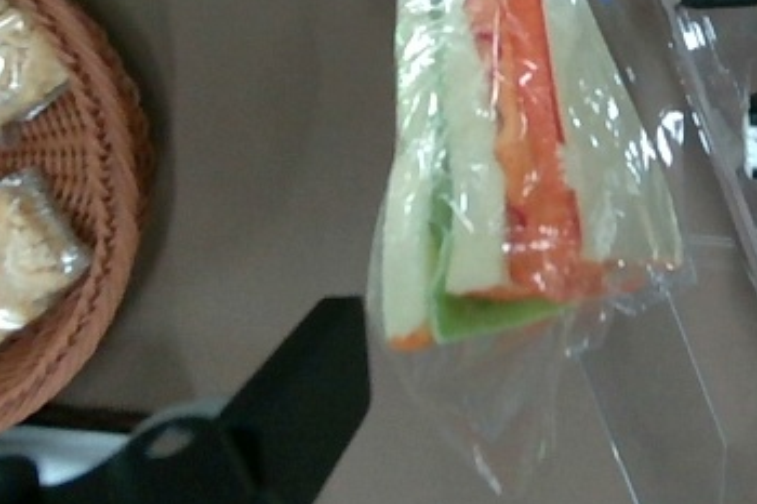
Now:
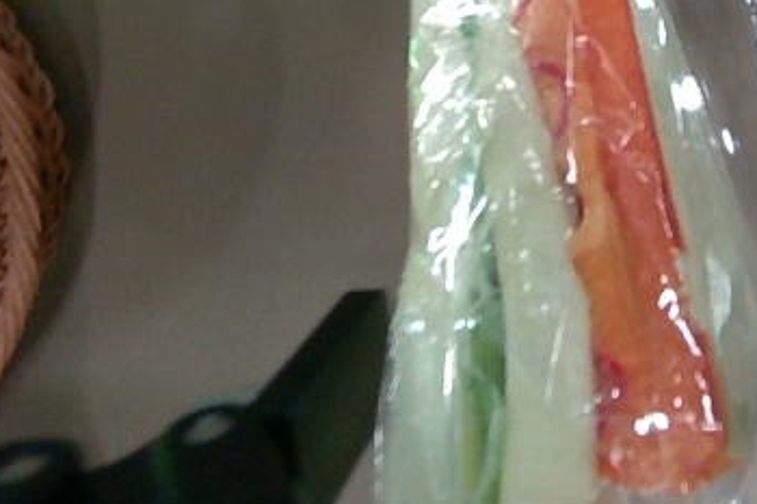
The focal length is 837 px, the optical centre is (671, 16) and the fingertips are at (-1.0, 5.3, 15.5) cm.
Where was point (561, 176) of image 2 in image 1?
[489, 102]
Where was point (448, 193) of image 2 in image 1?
[420, 118]
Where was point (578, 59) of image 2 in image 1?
[503, 29]
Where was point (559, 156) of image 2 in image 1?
[488, 91]
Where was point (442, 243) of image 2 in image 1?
[416, 148]
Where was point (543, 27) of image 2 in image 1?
[481, 9]
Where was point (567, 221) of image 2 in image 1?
[493, 130]
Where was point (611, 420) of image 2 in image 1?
[515, 241]
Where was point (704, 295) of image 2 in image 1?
[583, 174]
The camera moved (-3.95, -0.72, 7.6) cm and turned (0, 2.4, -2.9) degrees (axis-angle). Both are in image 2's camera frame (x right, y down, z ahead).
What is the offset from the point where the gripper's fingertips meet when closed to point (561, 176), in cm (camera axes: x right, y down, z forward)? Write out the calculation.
Same point in image 1: (489, 102)
Lens distortion: small
Corrected for the turn = (489, 102) rotated by (0, -2.4, 2.9) degrees = (448, 93)
Disparity in x = 448 - 561 = -113 px
Pixels from centre = 448 - 671 = -223 px
Depth = (focal length * move right - pixels from centre * move ahead) / disparity = (837 * (-3.95) - (-223) * 7.6) / (-113) = (-3306.15 - (-1694.8)) / (-113) = -1611.35 / (-113) = 14.3 cm
Right of the camera = (x - centre x) * depth / focal length = (561 - 671) * 14.3 / 837 = -1.9 cm
Down from the camera = (y - centre y) * depth / focal length = (176 - 16) * 14.3 / 837 = 2.7 cm
From the fingertips = (right, down, depth) - fingertips = (-1.9, 2.7, 14.3) - (-1.0, 5.3, 15.5) = (-0.9, -2.6, -1.2) cm
Would closing now pinch that exact spot? no
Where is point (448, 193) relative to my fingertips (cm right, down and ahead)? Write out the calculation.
Same point in image 1: (420, 118)
Lens distortion: small
Corrected for the turn = (420, 118) rotated by (0, -2.4, 2.9) degrees = (376, 106)
Disparity in y = 106 - 193 = -87 px
Pixels from centre = 106 - 16 = 90 px
Depth = (focal length * move down - pixels from centre * move ahead) / disparity = (837 * (-0.72) - 90 * 7.6) / (-87) = (-602.64 - 684) / (-87) = -1286.64 / (-87) = 14.8 cm
Right of the camera = (x - centre x) * depth / focal length = (448 - 671) * 14.8 / 837 = -3.9 cm
Down from the camera = (y - centre y) * depth / focal length = (193 - 16) * 14.8 / 837 = 3.1 cm
From the fingertips = (right, down, depth) - fingertips = (-3.9, 3.1, 14.8) - (-1.0, 5.3, 15.5) = (-2.9, -2.2, -0.7) cm
Would closing now pinch that exact spot? no
